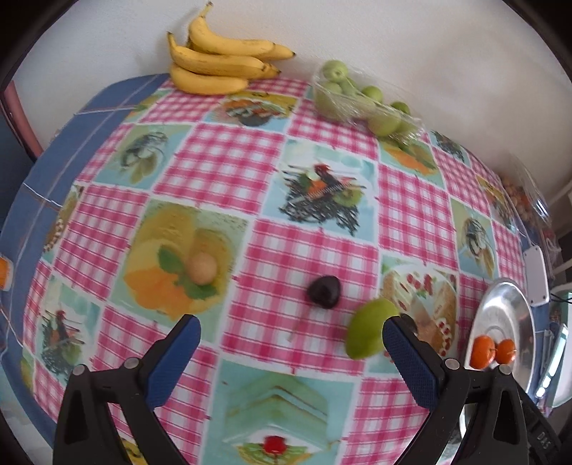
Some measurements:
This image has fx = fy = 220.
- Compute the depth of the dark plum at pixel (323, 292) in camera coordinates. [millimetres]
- 164 millimetres.
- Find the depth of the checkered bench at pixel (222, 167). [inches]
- 8.5 inches.
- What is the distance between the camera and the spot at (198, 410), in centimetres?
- 13.1 centimetres.
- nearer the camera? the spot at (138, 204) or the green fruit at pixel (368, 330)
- The green fruit at pixel (368, 330).
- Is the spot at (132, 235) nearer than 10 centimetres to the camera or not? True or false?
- False.
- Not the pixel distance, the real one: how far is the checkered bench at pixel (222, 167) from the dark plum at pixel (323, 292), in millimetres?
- 165 millimetres.
